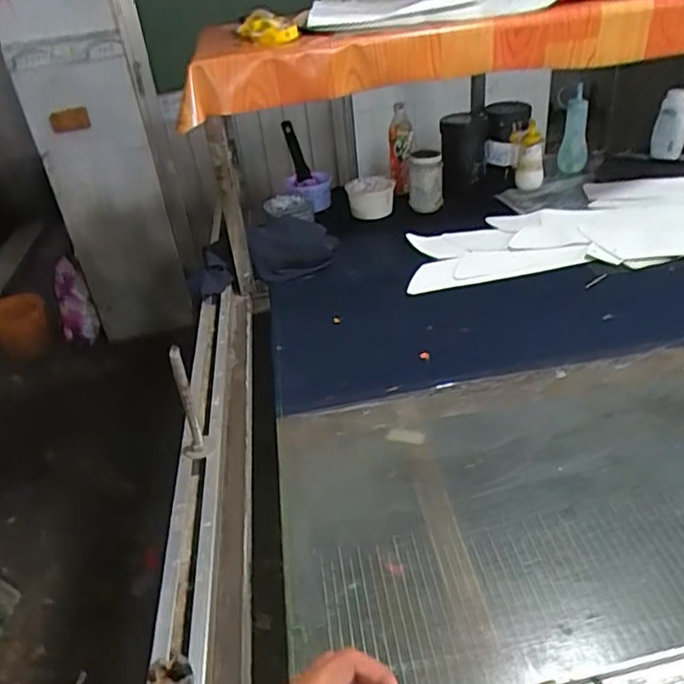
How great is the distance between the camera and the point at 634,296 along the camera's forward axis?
103.3 centimetres

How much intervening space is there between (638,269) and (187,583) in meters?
0.936

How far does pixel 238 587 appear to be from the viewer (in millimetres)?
634

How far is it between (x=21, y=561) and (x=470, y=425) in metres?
1.635

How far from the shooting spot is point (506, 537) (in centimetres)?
64.0

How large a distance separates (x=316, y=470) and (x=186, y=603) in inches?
8.58

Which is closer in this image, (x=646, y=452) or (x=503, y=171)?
(x=646, y=452)

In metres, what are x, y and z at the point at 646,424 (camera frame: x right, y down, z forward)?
(0.382, 0.104, 0.768)

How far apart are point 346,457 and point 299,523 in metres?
0.117

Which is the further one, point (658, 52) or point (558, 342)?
point (658, 52)

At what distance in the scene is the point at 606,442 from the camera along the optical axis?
2.439ft

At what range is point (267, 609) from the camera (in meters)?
1.552

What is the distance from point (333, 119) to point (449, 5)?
1074 millimetres

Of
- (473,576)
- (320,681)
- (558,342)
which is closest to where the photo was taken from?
(320,681)

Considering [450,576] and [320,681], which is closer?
[320,681]

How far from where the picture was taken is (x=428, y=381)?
2.902 ft

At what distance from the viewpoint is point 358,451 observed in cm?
78.2

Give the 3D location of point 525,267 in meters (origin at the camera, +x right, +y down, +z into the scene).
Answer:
(0.353, -0.144, 1.180)

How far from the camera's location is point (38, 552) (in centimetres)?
186.7

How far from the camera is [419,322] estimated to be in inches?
40.56

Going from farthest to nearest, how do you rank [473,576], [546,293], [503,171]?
[503,171], [546,293], [473,576]

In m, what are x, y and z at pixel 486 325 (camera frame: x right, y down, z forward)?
(0.238, -0.026, 1.006)

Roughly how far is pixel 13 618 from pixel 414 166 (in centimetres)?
163.0
